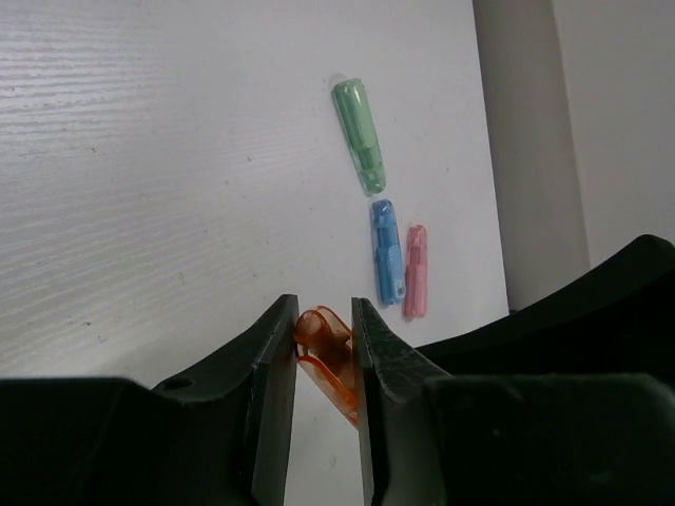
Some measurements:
Is point x=158, y=42 more than 33 centimetres from where the picture was taken?
a) No
b) Yes
a
Tell me by how much point x=535, y=266 is farther from the camera than point x=307, y=260.
a) 91.5 centimetres
b) 43.7 centimetres
b
Tell me the distance between the camera and point x=487, y=349.
a) 16.0 centimetres
b) 7.9 centimetres
a
Depth to point x=590, y=266, please.
a) 120.8 centimetres
b) 64.4 centimetres
b
Depth reading at point x=554, y=31?
a) 27.9 centimetres
b) 14.1 centimetres
c) 55.2 centimetres
d) 109.2 centimetres
c
In three-dimensional space, how far apart are point x=307, y=260 and point x=158, y=42?
a) 14.0 centimetres
b) 22.1 centimetres
c) 8.9 centimetres
a
